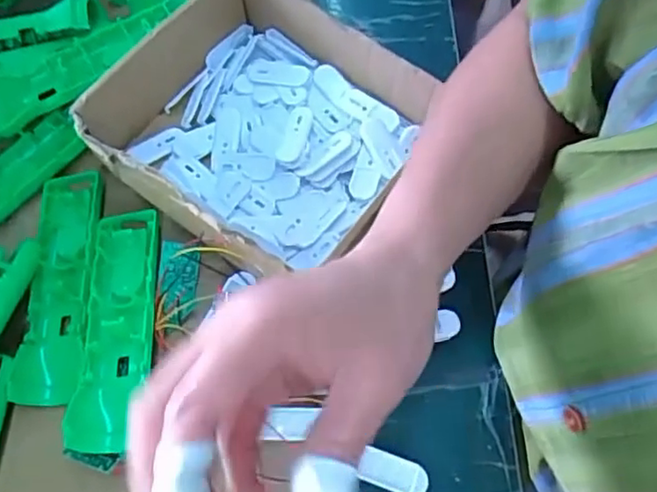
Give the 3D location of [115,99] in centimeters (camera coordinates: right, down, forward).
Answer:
(-15.9, -11.0, 47.3)

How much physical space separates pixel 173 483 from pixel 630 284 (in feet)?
0.596

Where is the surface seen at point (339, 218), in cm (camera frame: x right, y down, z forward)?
(0.7, -2.0, 44.7)

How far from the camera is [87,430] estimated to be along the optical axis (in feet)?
1.226

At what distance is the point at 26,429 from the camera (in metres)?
0.396

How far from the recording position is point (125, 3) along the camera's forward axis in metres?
0.533

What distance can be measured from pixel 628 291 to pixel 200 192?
11.92 inches

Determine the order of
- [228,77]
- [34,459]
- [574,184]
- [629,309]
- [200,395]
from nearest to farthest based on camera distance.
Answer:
1. [200,395]
2. [629,309]
3. [574,184]
4. [34,459]
5. [228,77]

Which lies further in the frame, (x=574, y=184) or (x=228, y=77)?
(x=228, y=77)

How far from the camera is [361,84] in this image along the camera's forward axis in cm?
47.8

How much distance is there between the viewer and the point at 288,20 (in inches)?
18.54

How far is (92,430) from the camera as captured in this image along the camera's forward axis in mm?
376

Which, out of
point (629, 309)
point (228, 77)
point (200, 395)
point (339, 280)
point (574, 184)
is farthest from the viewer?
point (228, 77)

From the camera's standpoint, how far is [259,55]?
1.633 ft

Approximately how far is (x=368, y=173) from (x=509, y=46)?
0.496 feet

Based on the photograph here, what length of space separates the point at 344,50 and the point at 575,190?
0.230m

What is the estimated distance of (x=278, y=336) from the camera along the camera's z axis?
0.205 m

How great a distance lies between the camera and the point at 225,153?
47.2 cm

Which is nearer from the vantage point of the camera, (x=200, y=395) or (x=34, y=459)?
(x=200, y=395)

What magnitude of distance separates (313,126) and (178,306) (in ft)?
0.539

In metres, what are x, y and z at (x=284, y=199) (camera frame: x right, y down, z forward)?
(-0.031, -0.033, 0.451)

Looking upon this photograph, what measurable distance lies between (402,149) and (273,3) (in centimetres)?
14.5

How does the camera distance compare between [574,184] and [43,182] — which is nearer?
[574,184]
